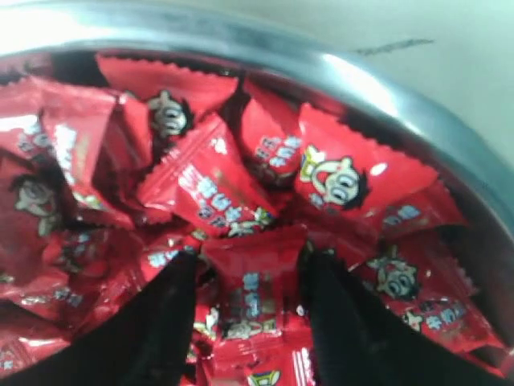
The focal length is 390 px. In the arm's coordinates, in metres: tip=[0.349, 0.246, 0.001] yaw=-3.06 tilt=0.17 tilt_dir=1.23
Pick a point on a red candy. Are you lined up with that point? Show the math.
Red candy: pixel (214, 195)
Spot straight below the gripper: (253, 281)
Offset right in the picture ≈ -0.010 m
Offset up in the picture ≈ 0.033 m
Picture right, in the arm's axes = (cos(yaw), sin(yaw)) = (cos(-3.06), sin(-3.06)) = (-0.997, -0.082)
Picture up, in the arm's axes = (-sin(yaw), cos(yaw)) = (0.082, -0.997)
Move = offset right · picture right + offset up · picture up = -0.010 · (-0.997, -0.082) + 0.033 · (0.082, -0.997) = (0.013, -0.032) m
Target = tip + move = (0.349, 0.246) + (0.013, -0.032) = (0.362, 0.214) m
Length of the move = √(0.013² + (-0.032)²) = 0.035 m
Lined up (within 0.02 m)? 0.035 ≥ 0.02, so no
